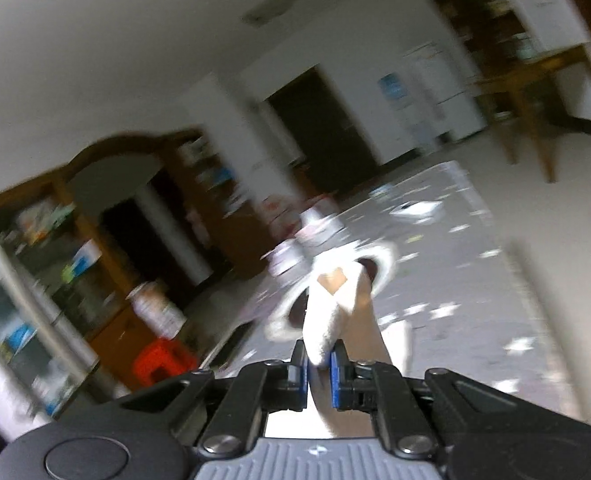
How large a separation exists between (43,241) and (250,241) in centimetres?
268.7

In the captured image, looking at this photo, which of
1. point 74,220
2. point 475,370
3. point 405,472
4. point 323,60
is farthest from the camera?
point 323,60

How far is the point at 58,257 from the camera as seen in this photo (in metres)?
2.221

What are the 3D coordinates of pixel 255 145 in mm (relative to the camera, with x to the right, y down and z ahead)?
(-559, -1313, 4419)

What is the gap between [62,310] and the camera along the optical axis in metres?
1.934

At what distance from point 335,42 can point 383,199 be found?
4.342 m

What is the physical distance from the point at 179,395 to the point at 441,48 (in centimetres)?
485.9

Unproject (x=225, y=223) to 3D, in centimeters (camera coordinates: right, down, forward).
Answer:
(-89.8, -21.5, 419.3)

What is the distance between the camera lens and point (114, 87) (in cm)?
281.1

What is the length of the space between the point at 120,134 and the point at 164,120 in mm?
875

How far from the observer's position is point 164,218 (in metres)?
5.069

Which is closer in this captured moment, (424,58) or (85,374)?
(85,374)

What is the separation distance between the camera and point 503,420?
5.1cm

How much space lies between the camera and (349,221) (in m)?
1.059

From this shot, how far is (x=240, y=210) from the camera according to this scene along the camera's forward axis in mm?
4430

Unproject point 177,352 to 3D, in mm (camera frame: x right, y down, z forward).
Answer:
(-841, 772, 2118)

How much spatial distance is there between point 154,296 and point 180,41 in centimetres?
260.8

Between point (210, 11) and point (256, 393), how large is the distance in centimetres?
365.3

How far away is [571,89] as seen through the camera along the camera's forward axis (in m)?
1.766

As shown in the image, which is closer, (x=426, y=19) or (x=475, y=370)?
(x=475, y=370)

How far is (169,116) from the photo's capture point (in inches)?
157.21

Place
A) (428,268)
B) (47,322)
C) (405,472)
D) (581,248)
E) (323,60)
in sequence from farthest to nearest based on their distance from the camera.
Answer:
1. (323,60)
2. (47,322)
3. (581,248)
4. (428,268)
5. (405,472)

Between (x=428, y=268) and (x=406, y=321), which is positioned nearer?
(x=406, y=321)
